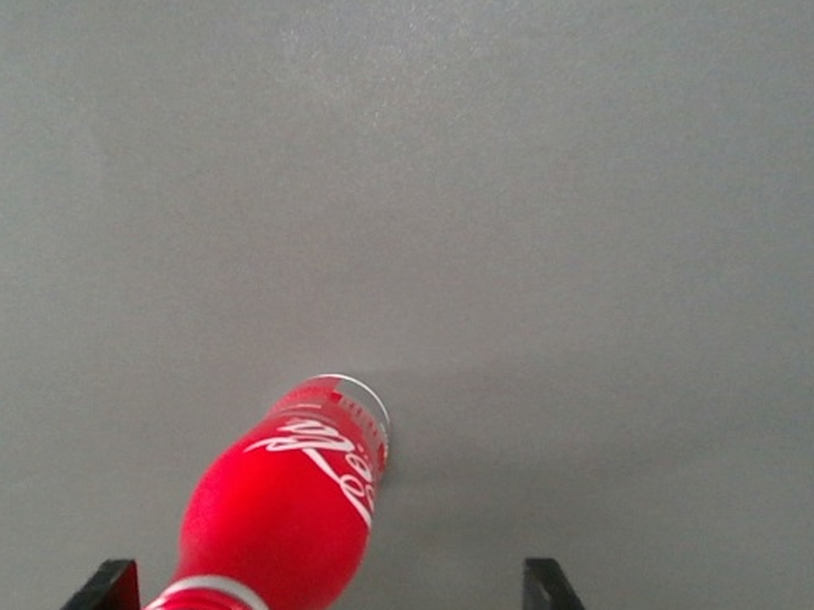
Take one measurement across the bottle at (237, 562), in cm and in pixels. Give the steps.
Physical size ≈ 3.8 cm
Edges: (180, 534), (325, 607)
Size in the image = sqrt((325 - 180)^2 + (607 - 534)^2) = 162 px
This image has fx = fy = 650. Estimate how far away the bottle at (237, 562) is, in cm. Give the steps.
Distance from the camera = focal length * physical size / size in the image = 650 * 3.8 / 162 = 15.2 cm
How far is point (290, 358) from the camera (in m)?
0.287
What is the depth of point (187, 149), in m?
0.279
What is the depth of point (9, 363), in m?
0.297
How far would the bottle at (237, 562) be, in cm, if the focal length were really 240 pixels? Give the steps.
Distance from the camera = focal length * physical size / size in the image = 240 * 3.8 / 162 = 5.6 cm
